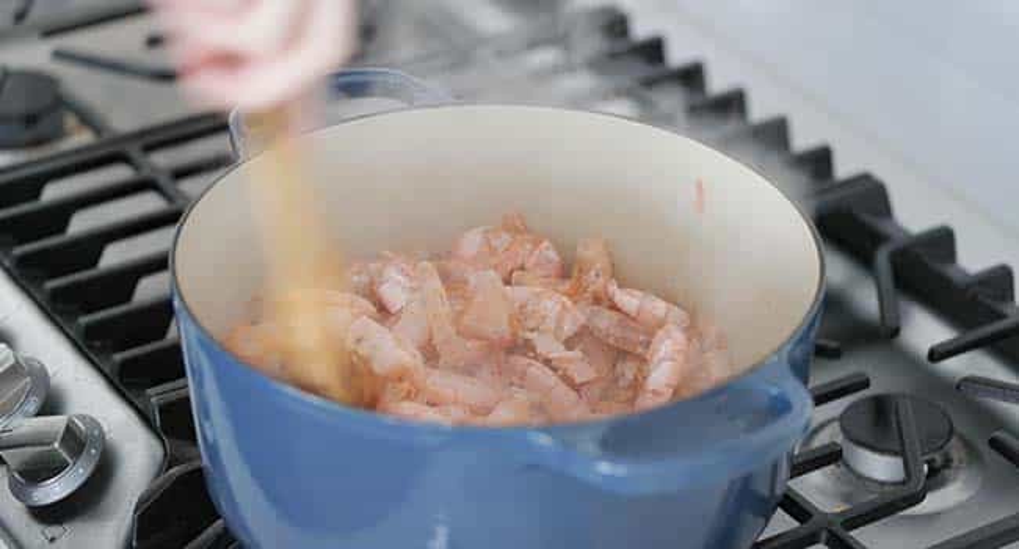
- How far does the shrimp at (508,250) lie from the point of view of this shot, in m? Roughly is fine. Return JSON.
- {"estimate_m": 1.04}
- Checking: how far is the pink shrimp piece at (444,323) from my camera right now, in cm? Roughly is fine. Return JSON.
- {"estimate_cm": 98}
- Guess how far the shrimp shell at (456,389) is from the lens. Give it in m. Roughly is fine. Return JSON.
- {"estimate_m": 0.94}
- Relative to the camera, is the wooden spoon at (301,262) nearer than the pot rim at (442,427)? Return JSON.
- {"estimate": false}
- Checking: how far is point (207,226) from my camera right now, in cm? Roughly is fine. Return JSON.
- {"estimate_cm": 96}
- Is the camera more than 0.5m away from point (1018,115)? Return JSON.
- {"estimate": true}
